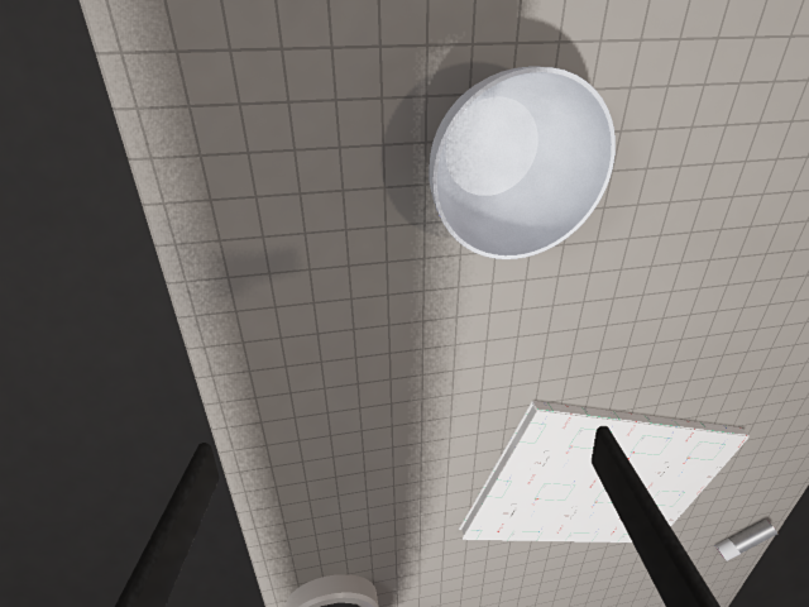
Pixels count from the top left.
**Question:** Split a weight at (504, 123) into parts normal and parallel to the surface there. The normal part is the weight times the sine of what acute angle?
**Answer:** 90°

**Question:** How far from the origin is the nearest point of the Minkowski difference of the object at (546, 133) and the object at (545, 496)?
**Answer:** 16.6 centimeters

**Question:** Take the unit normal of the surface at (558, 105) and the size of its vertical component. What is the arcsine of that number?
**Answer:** 25°

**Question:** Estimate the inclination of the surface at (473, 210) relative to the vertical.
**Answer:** 29°

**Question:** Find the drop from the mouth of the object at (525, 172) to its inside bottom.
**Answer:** 4.6 centimeters

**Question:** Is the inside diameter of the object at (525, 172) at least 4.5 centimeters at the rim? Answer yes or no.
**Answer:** yes

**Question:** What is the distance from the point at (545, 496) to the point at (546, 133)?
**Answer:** 32.4 centimeters

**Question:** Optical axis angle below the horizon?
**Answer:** 57°

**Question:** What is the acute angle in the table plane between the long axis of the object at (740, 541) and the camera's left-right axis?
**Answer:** 35°

